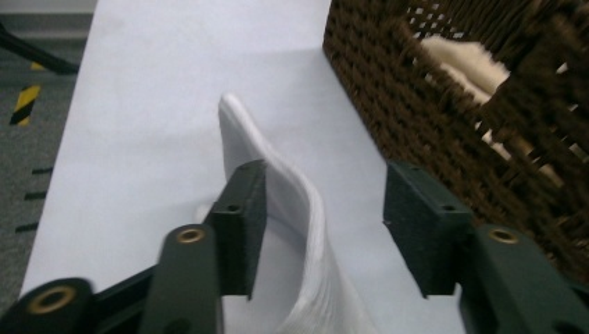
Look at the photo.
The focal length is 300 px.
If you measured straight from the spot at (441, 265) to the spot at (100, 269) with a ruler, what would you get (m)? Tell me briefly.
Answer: About 0.154 m.
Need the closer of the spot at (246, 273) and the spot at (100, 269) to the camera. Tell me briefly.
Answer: Going with the spot at (246, 273).
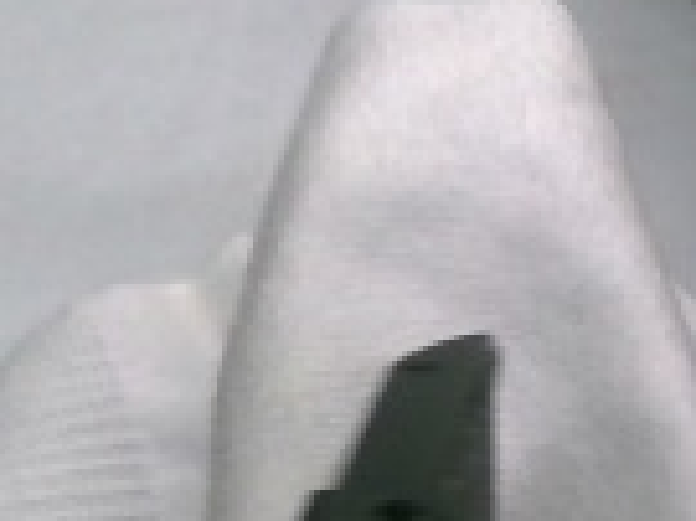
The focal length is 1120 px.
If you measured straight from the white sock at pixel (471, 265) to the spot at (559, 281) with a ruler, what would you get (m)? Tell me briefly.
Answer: About 0.012 m.
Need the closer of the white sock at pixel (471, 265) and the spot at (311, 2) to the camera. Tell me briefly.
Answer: Going with the white sock at pixel (471, 265).
